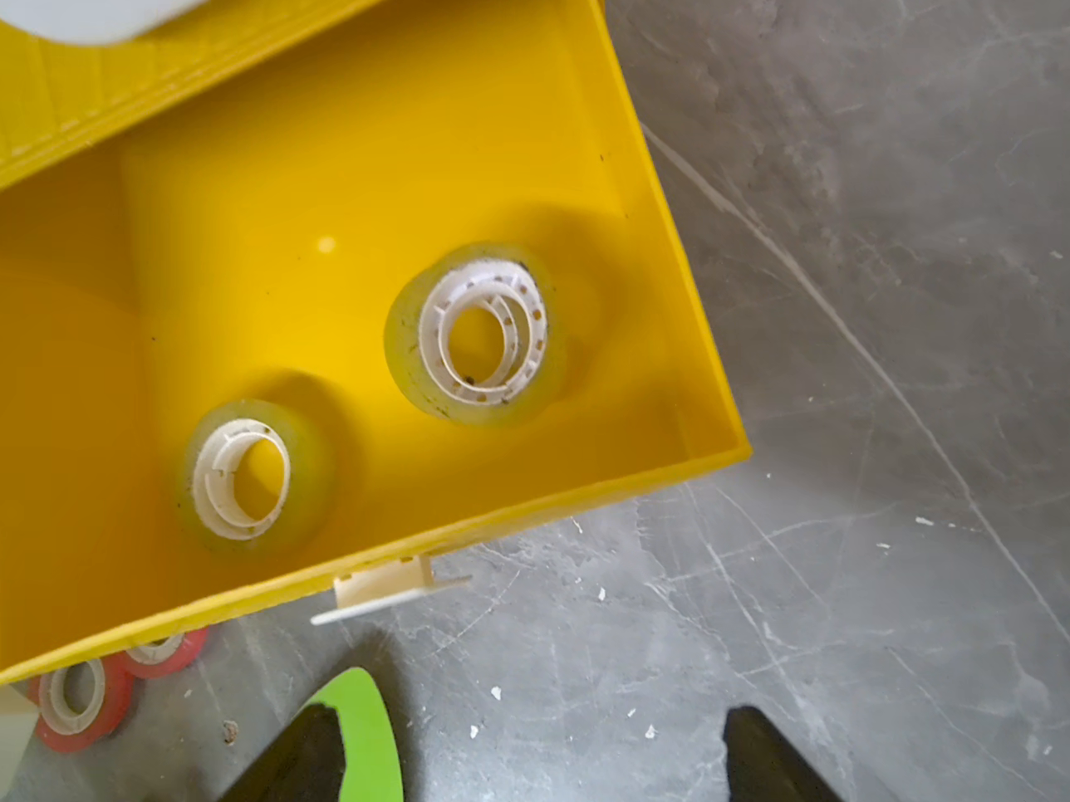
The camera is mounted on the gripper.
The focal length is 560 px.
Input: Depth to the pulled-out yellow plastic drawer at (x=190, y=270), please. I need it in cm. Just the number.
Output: 20.7
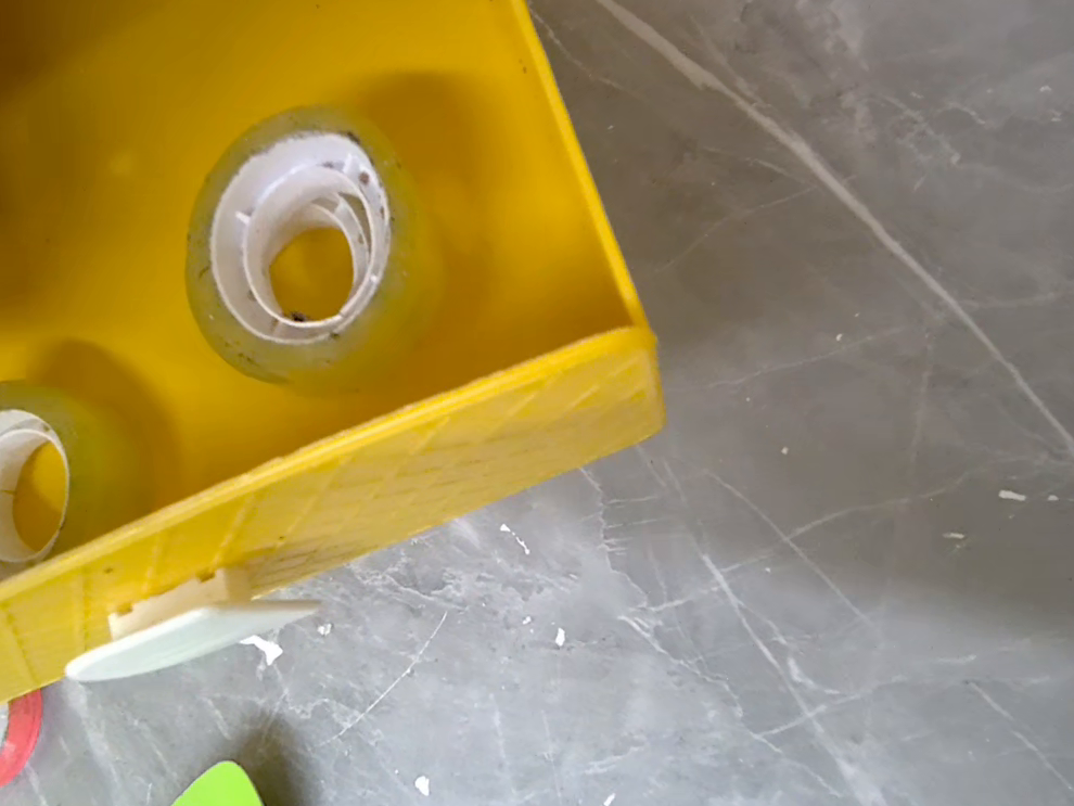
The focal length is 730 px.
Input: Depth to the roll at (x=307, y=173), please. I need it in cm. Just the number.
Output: 14.7
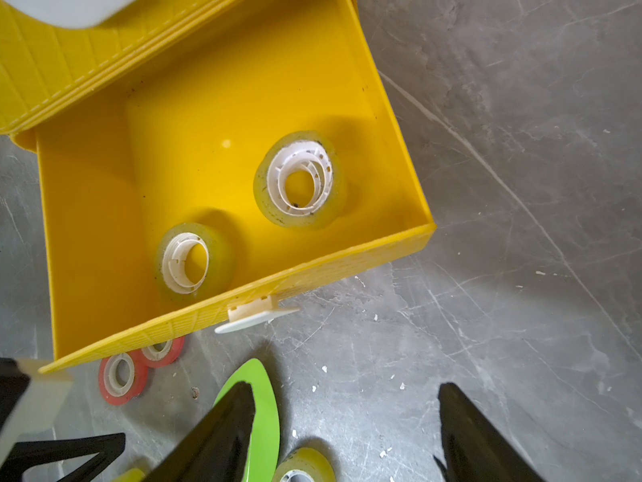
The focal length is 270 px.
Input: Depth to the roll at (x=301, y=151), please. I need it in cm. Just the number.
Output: 15.2
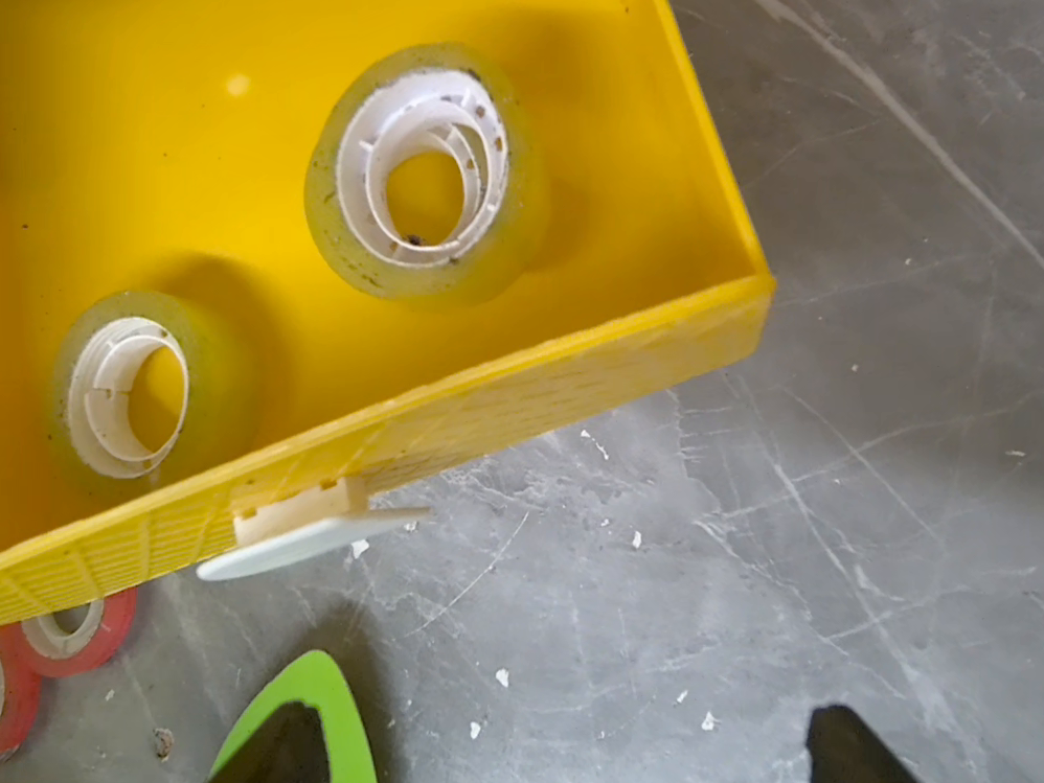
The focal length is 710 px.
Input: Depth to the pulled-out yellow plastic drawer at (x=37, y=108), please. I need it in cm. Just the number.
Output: 20.1
